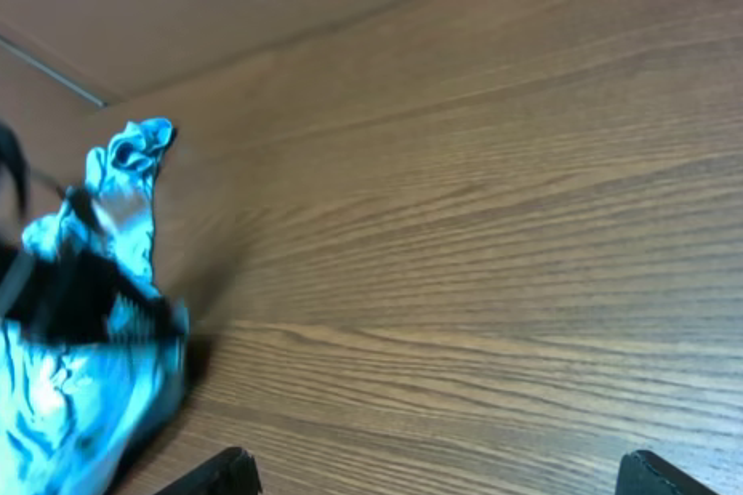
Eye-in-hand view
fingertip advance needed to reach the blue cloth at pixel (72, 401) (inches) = 9.8
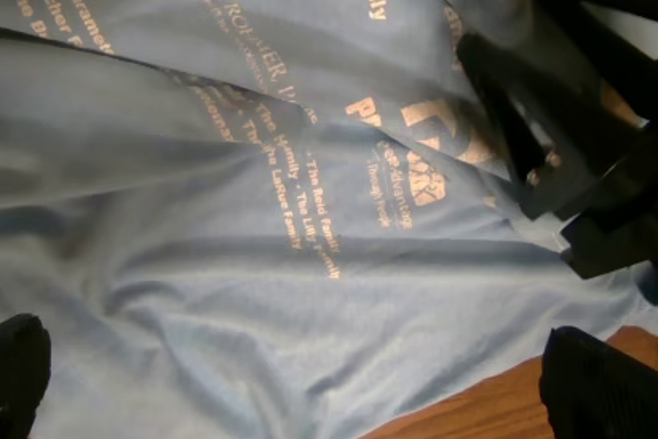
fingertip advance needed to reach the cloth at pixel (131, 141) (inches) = 5.1
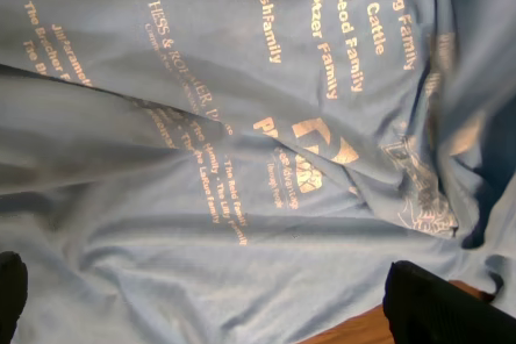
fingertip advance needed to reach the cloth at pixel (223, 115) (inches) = 5.9
